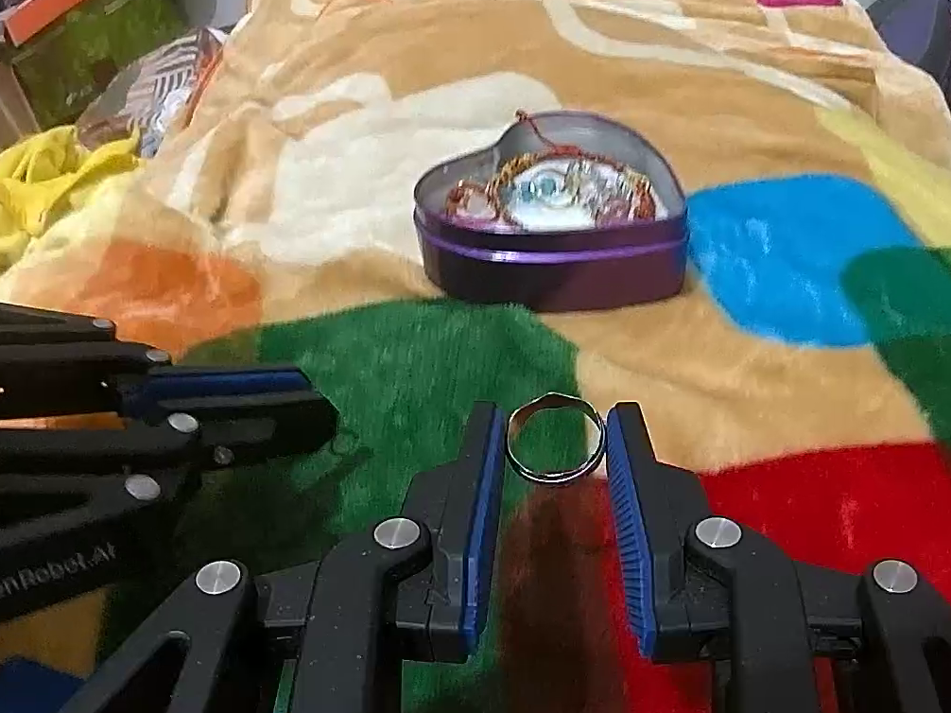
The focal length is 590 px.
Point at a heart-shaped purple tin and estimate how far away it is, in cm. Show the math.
Location: (609, 265)
Endpoints: (414, 210), (685, 210)
Size in the image = 685 - 414 = 271 px
Actual size ≈ 9.4 cm
Depth = focal length * actual size / size in the image = 590 * 9.4 / 271 = 20.5 cm
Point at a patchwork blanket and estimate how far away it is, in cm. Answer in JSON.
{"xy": [872, 389], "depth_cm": 16.0}
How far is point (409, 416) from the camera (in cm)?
17.8
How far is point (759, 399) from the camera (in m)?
0.163
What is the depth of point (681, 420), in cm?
16.1
